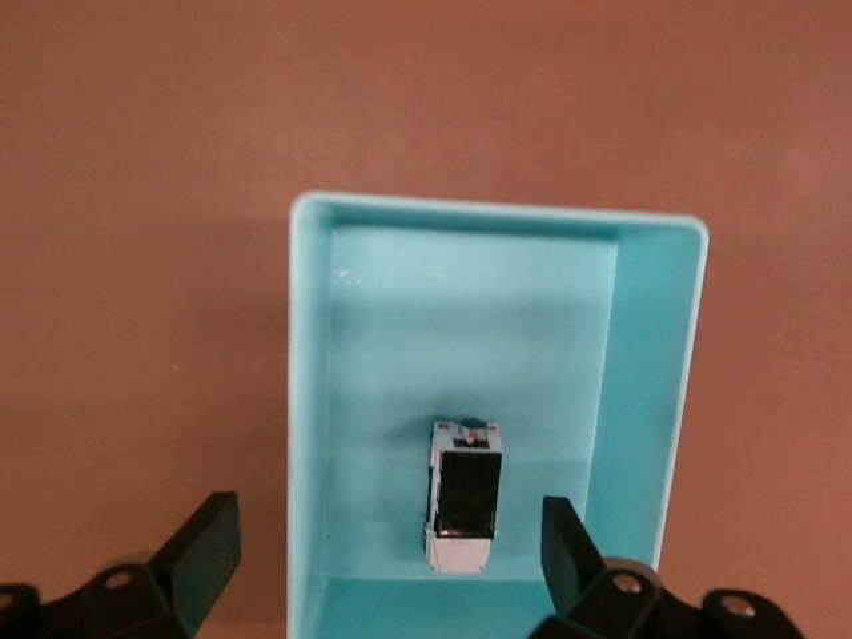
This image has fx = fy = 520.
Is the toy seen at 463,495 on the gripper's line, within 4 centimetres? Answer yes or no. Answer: No
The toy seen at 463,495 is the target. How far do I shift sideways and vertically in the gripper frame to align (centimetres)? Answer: Right: 3.8 centimetres, down: 8.9 centimetres
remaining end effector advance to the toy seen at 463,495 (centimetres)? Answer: 19.6 centimetres
